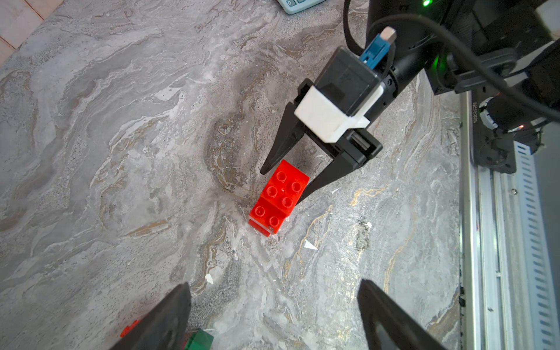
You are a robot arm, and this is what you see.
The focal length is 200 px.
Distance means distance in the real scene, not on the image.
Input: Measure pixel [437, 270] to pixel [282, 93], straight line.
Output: around 0.333 m
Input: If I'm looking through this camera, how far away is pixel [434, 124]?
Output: around 0.346 m
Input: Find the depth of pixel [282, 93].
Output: around 0.321 m
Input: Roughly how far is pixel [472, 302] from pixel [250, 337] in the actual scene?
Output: around 0.303 m
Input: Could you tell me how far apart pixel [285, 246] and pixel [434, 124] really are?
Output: around 0.332 m
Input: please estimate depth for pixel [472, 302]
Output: around 0.268 m
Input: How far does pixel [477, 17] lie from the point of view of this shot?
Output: around 0.155 m
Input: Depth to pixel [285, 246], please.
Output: around 0.255 m
